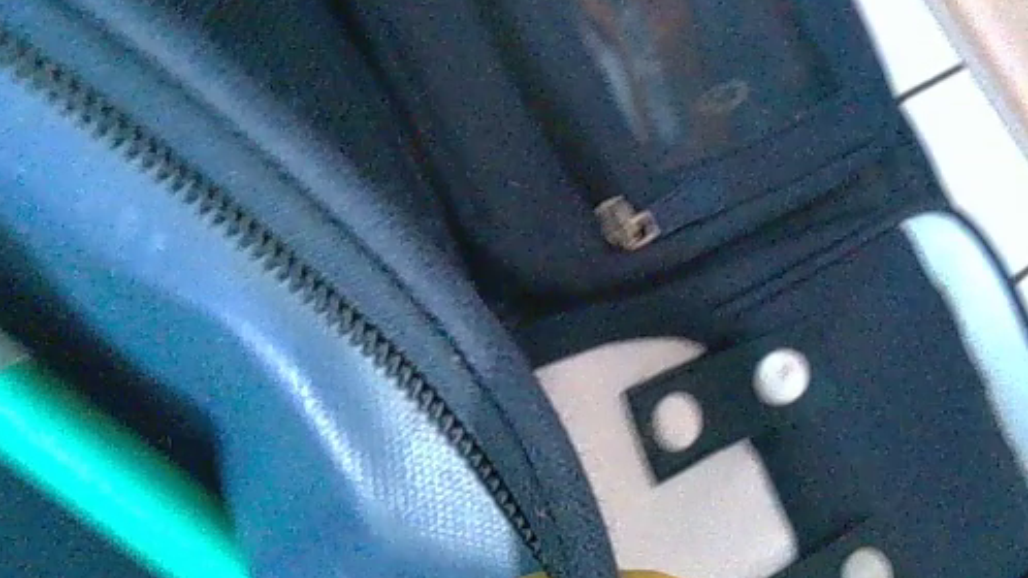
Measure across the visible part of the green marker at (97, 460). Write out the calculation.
True size ≈ 1.6 cm
Opposite edges: (64, 504), (123, 429)
Size in pixels = √((123 - 64)² + (504 - 429)²) = 95 px
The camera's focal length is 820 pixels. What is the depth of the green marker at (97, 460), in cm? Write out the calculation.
Distance = focal length × true size / size in pixels = 820 × 1.6 / 95 = 13.8 cm
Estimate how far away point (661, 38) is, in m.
0.242
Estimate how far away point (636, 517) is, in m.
0.197
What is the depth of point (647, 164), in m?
0.227
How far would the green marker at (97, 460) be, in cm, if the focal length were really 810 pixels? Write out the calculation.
Distance = focal length × true size / size in pixels = 810 × 1.6 / 95 = 13.6 cm
